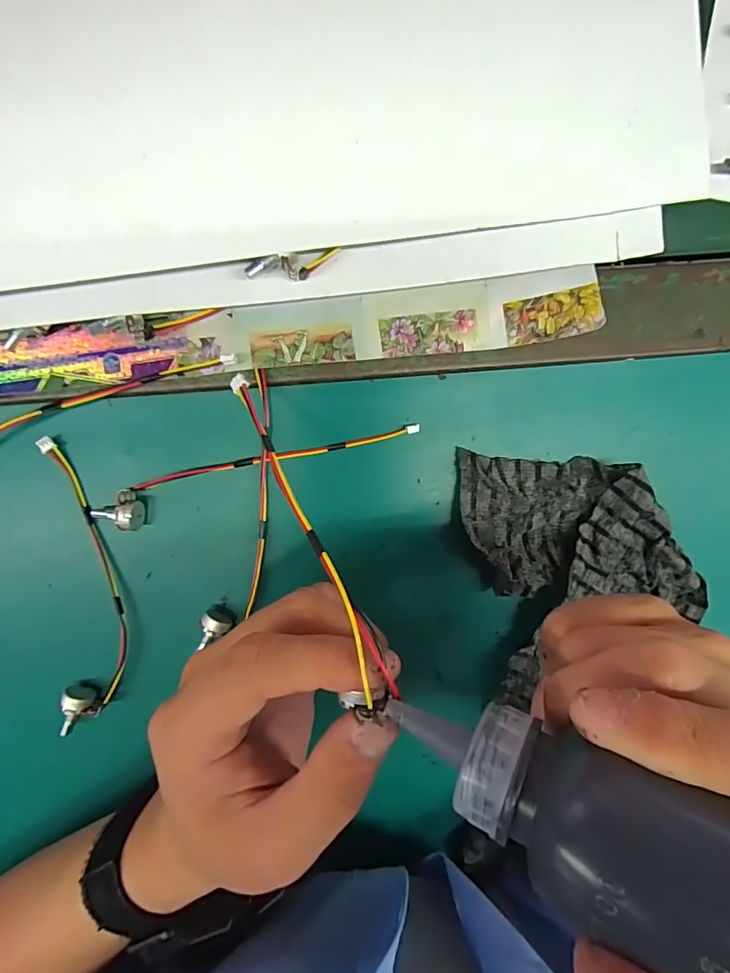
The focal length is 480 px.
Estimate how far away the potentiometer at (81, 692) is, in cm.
25.7
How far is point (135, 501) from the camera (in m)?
0.25
